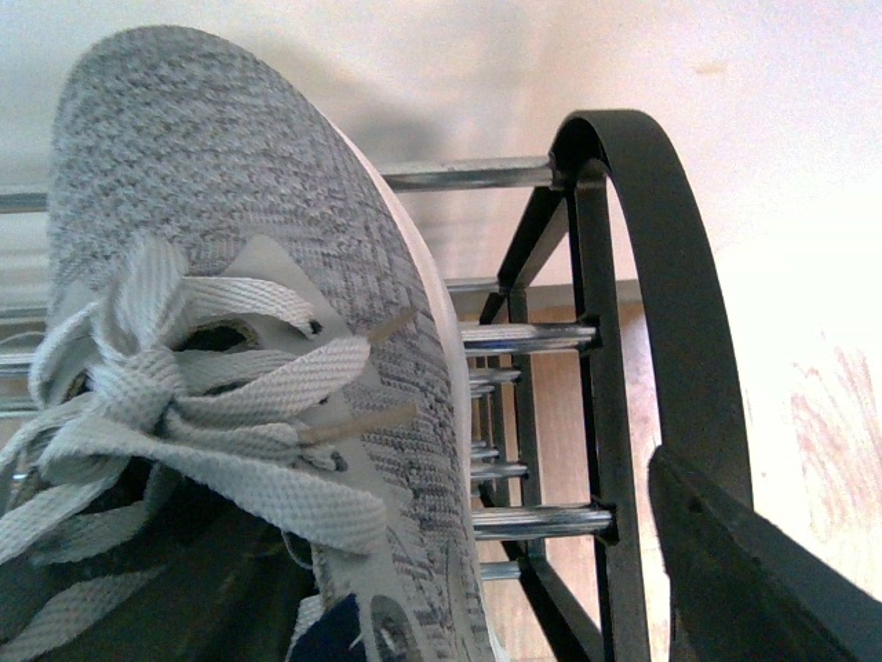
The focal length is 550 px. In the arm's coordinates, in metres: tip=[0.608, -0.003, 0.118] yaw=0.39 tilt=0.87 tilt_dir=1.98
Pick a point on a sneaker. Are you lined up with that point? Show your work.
Sneaker: at (240, 461)
Spot straight below the gripper: (479, 469)
Error right in the picture: about -0.033 m
Error up in the picture: about -0.005 m
Picture right, in the arm's axes = (cos(yaw), sin(yaw)) = (cos(0.39), sin(0.39)) = (0.925, 0.380)
Picture up, in the arm's axes = (-sin(yaw), cos(yaw)) = (-0.380, 0.925)
Move = error right * picture right + error up * picture up = -0.033 * (0.925, 0.380) + (-0.005) * (-0.380, 0.925) = (-0.029, -0.017) m
Target = tip + move = (0.608, -0.003) + (-0.029, -0.017) = (0.579, -0.020) m
Length of the move = sqrt((-0.029)^2 + (-0.017)^2) = 0.034 m
Lined up (within 0.02 m)? 0.034 >= 0.02, so no
